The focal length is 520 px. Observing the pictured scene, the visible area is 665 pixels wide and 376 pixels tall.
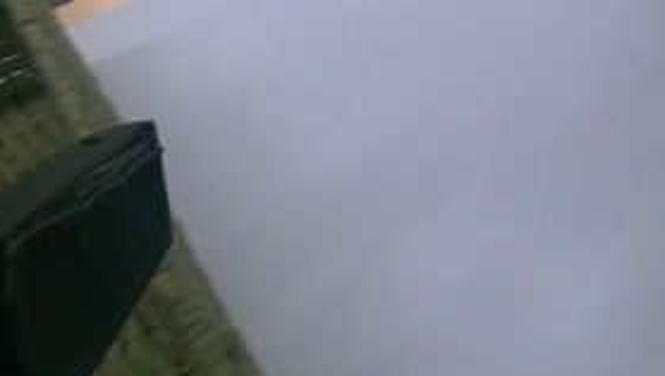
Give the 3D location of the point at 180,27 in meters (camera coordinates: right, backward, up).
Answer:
(-0.091, -0.319, 0.097)

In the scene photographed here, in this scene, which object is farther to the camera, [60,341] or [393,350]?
[393,350]

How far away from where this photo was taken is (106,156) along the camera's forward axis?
82 mm

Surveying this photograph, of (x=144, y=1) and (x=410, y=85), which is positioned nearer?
(x=410, y=85)

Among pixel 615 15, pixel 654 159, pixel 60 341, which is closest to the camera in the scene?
pixel 60 341

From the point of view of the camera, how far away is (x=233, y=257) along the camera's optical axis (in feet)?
0.81

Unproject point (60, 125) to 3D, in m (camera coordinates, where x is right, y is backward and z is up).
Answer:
(-0.141, -0.287, 0.033)

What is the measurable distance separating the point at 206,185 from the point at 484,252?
140 mm

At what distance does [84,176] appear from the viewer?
0.08 metres

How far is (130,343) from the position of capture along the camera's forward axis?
23.0cm

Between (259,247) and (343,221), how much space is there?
4.1 cm

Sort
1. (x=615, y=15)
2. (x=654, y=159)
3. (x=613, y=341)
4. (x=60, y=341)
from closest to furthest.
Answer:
(x=60, y=341)
(x=613, y=341)
(x=654, y=159)
(x=615, y=15)

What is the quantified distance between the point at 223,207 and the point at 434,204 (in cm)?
10.3

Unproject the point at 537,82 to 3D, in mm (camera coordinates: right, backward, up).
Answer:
(119, -287, 61)

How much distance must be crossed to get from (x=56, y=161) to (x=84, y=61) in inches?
10.11

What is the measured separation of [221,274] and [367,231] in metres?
0.07

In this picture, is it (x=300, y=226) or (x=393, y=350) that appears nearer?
(x=393, y=350)

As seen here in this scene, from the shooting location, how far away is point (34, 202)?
6.9 cm

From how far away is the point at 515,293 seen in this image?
23.3cm

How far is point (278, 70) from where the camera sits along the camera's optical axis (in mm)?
300

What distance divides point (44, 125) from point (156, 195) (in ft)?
0.76

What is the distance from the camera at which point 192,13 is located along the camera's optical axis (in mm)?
324

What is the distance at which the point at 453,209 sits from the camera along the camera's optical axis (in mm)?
254
